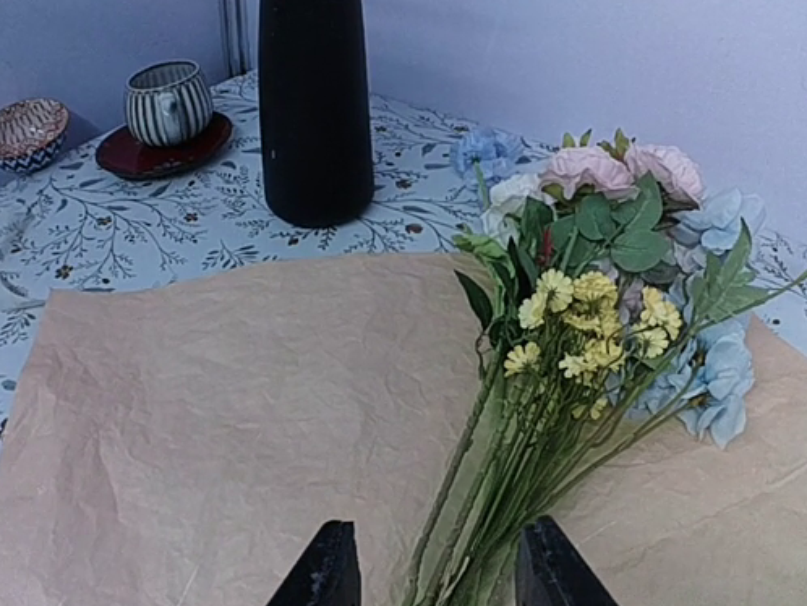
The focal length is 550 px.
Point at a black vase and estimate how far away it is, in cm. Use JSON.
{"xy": [315, 96], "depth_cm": 38.9}
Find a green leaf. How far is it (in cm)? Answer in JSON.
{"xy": [639, 250], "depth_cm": 34.5}
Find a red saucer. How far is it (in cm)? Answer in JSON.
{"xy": [133, 161], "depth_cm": 52.5}
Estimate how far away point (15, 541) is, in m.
0.211
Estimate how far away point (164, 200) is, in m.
0.487
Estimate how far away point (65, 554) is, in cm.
21.4
